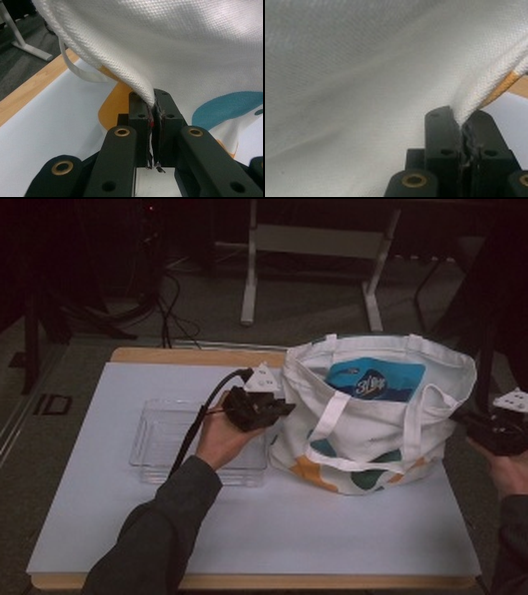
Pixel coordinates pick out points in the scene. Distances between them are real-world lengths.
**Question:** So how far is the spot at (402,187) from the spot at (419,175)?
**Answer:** 0.7 centimeters

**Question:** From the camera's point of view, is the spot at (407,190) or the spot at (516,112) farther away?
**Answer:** the spot at (516,112)

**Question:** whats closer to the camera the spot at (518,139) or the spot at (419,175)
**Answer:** the spot at (419,175)

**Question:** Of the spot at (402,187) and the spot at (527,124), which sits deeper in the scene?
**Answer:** the spot at (527,124)

